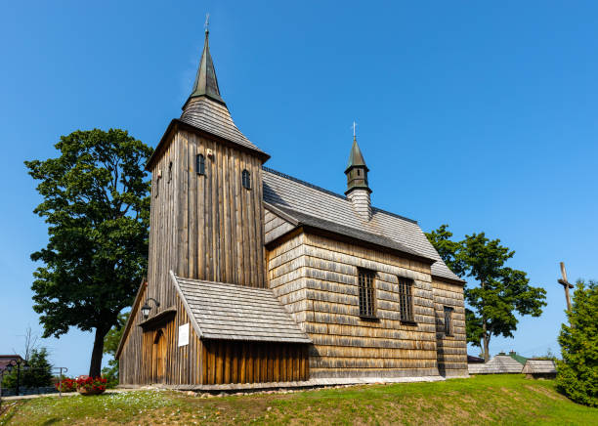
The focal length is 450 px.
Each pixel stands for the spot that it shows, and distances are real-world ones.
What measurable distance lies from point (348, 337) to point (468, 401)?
472cm

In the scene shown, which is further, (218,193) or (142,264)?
(142,264)

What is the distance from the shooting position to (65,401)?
12.5 m

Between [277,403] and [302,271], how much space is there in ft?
18.8

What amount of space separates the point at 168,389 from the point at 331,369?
585 cm

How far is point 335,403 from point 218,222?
8679mm

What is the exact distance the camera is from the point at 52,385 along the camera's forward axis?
26.2 meters

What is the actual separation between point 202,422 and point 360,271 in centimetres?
1044

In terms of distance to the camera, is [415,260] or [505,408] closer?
[505,408]

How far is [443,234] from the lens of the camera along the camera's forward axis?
45469 millimetres

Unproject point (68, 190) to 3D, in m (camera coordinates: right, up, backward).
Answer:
(-14.11, 1.41, -27.58)

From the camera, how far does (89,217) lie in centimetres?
2831

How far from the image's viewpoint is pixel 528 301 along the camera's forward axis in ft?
136

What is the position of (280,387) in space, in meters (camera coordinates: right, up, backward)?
(-0.59, -5.73, -14.77)

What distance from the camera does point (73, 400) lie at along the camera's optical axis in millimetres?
12609

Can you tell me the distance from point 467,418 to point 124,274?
21479 millimetres

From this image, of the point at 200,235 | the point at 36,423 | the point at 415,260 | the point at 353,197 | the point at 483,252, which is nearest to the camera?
the point at 36,423

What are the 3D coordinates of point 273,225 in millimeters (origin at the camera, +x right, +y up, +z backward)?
(-1096, -517, -19031)

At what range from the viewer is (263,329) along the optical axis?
15141mm

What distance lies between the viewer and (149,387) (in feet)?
53.5

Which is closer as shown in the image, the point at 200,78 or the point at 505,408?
the point at 505,408

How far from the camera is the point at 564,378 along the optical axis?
19328 millimetres

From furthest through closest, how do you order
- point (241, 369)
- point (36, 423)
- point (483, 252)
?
point (483, 252) > point (241, 369) > point (36, 423)
